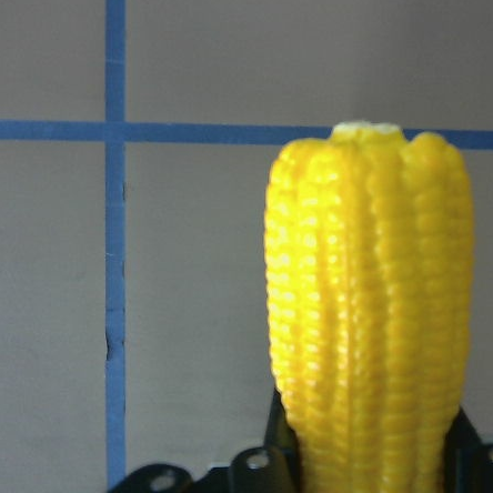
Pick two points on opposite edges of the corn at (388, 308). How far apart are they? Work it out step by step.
True size ≈ 4.8 cm
Opposite edges: (268, 308), (469, 308)
Size in the image = 469 - 268 = 201 px
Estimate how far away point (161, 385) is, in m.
0.26
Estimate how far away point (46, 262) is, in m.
0.25
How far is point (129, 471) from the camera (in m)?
0.26
